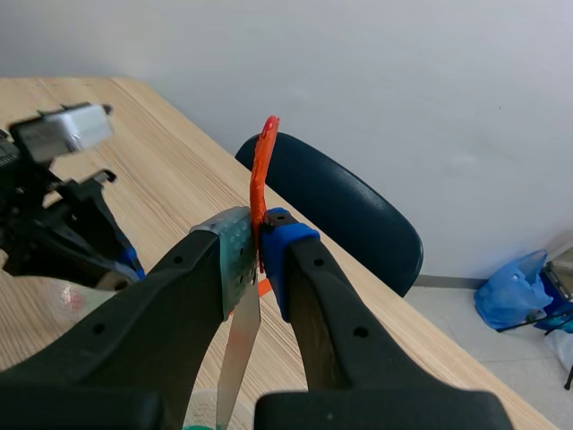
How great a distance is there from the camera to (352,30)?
2.868 feet

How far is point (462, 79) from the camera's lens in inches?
39.93

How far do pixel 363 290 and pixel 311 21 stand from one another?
657mm

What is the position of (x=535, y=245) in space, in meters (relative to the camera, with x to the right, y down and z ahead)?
(1.159, 0.152, 1.647)

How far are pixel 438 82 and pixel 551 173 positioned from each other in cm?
70.6

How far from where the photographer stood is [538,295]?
5.089ft

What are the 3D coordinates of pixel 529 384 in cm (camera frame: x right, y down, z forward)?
(104.0, 75.1, 151.3)

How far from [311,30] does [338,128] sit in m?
0.295

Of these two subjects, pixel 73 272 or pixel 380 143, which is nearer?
pixel 73 272

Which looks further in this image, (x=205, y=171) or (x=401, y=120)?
(x=401, y=120)

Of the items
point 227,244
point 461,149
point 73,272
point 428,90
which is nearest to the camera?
point 227,244

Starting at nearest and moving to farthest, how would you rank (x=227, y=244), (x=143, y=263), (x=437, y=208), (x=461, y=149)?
1. (x=227, y=244)
2. (x=143, y=263)
3. (x=461, y=149)
4. (x=437, y=208)

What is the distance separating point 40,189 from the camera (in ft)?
0.947

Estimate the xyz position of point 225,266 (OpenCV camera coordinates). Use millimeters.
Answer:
(-20, 16, 106)

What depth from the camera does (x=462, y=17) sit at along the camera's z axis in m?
0.897

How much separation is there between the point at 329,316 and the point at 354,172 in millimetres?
1137

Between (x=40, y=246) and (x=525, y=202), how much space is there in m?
1.635

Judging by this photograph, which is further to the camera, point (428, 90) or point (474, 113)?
point (474, 113)

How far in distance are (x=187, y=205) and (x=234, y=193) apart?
96mm

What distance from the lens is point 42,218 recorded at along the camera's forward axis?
0.282 metres

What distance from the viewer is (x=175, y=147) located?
27.33 inches

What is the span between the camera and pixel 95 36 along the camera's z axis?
78.4 centimetres

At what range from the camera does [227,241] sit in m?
0.106
